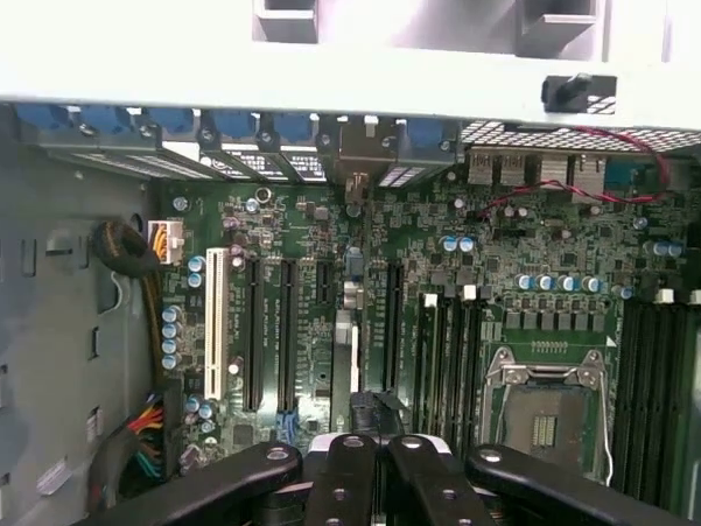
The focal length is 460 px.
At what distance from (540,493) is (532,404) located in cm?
20.5

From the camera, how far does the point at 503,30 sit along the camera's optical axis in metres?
0.275

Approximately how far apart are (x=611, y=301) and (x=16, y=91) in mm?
297

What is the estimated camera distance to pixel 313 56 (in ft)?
0.377

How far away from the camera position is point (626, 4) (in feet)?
0.920

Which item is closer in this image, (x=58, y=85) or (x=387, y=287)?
(x=58, y=85)

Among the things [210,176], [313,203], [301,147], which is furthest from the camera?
[313,203]

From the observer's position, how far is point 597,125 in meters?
0.119

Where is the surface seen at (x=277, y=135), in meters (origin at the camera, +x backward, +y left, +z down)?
(-0.155, 0.025, -0.043)

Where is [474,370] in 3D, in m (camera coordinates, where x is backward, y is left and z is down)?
(-0.273, -0.074, 0.064)

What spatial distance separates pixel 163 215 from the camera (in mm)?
265

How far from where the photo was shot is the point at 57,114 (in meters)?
0.147

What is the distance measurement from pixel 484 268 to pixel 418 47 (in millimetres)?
139

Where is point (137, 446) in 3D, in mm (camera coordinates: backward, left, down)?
(-227, 106, 91)

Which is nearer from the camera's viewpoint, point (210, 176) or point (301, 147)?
point (301, 147)

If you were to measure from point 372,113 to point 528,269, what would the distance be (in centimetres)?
18.8

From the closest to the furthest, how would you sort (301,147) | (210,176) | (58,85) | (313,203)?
(58,85), (301,147), (210,176), (313,203)

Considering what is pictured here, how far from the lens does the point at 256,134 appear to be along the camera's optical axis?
15.5cm

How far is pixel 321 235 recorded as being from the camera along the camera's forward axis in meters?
0.268

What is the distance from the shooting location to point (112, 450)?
0.698 ft

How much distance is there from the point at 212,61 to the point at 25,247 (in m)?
0.105

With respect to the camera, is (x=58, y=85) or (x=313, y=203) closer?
(x=58, y=85)

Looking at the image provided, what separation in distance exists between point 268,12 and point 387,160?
0.452ft
